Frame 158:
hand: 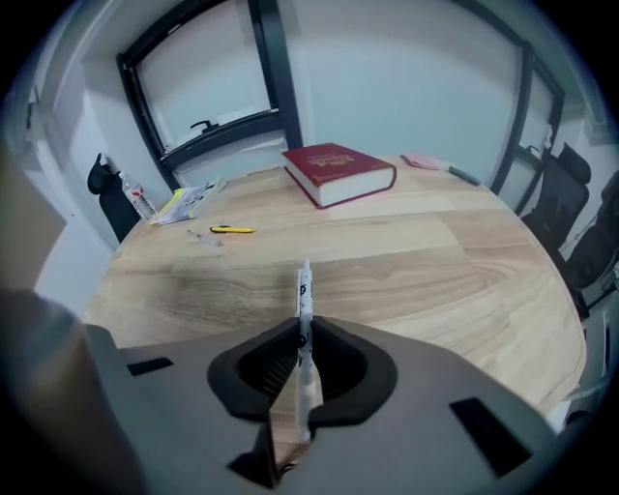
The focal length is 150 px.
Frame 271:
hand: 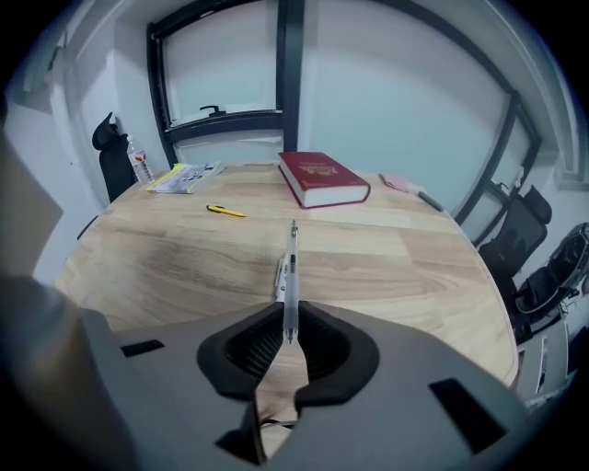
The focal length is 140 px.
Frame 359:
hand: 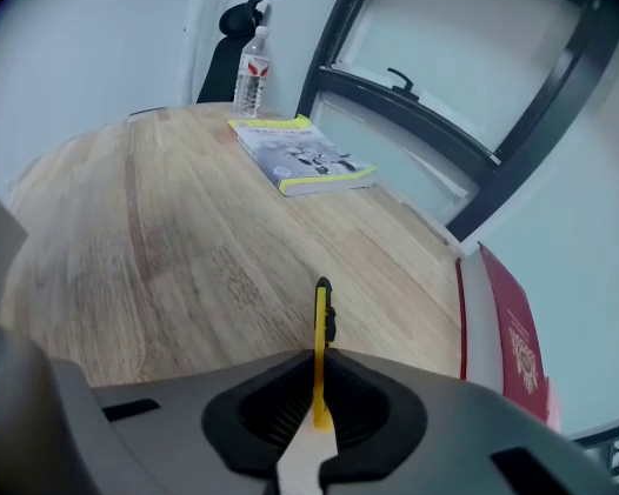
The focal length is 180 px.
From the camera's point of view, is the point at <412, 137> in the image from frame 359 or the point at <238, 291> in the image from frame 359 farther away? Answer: the point at <412, 137> in the image from frame 359
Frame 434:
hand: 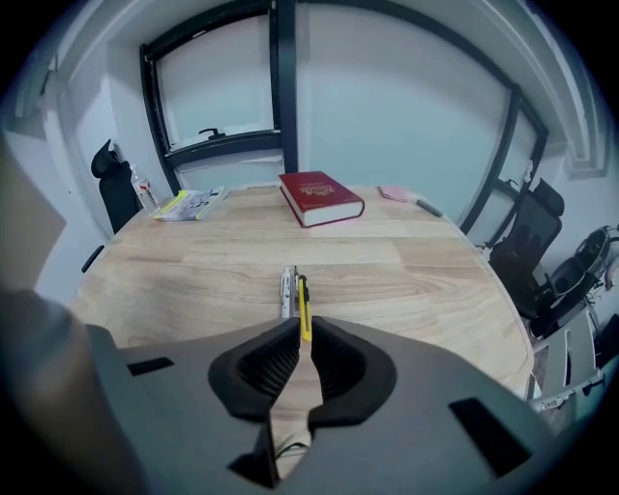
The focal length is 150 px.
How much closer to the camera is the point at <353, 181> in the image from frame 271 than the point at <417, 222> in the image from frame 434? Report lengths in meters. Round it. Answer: 0.08 m
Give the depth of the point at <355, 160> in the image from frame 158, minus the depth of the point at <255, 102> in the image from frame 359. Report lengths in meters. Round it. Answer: -0.11 m
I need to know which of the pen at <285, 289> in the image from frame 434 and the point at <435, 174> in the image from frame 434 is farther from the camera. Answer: the point at <435, 174> in the image from frame 434
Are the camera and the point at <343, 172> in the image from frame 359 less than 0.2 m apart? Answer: no
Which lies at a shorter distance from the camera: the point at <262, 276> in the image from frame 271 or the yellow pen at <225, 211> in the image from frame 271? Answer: the point at <262, 276> in the image from frame 271
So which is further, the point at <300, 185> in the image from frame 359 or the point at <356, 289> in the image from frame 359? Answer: the point at <300, 185> in the image from frame 359
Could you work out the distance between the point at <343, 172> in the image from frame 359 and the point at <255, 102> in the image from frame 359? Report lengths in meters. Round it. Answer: 0.34 m
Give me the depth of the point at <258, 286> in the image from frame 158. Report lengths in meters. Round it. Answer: 0.17 m
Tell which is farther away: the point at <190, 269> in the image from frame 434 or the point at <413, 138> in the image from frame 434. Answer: the point at <413, 138> in the image from frame 434
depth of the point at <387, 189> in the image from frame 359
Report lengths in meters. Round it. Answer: 0.34 m
